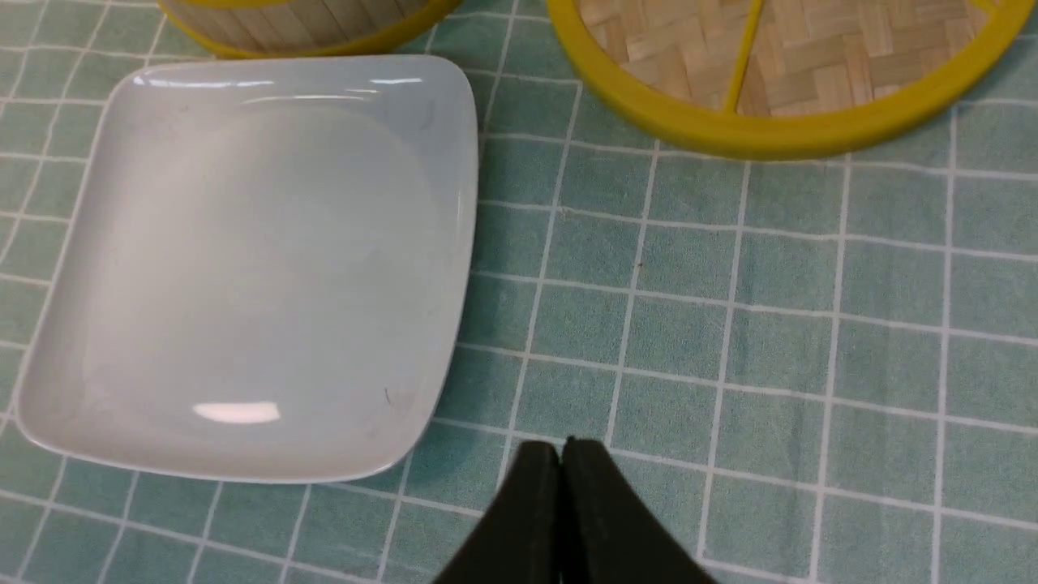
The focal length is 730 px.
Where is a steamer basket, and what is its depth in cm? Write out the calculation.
Location: (246, 29)
Edge pixels: (182, 29), (426, 29)
Apparent span = 426 − 182 = 244 px
Physical span ≈ 14.7 cm
Depth = focal length × physical span / apparent span = 730 × 14.7 / 244 = 44.0 cm
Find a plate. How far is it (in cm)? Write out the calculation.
Location: (239, 359)
Edge pixels: (222, 480), (282, 60)
Apparent span = √((282 − 222)² + (480 − 60)²) = 424 px
Physical span ≈ 23.9 cm
Depth = focal length × physical span / apparent span = 730 × 23.9 / 424 = 41.1 cm
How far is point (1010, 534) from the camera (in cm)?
30.2
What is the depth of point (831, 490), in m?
0.320
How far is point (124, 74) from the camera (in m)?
0.478
